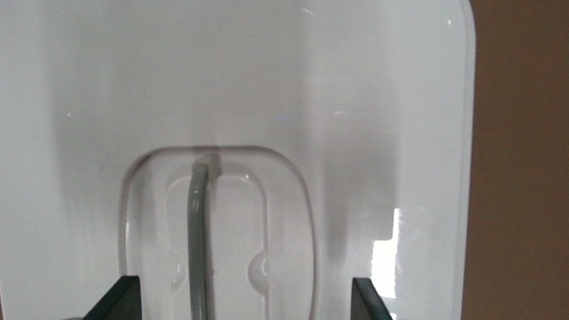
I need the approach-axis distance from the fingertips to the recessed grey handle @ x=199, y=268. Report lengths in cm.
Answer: 1.1
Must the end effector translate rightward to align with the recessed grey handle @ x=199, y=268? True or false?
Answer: false
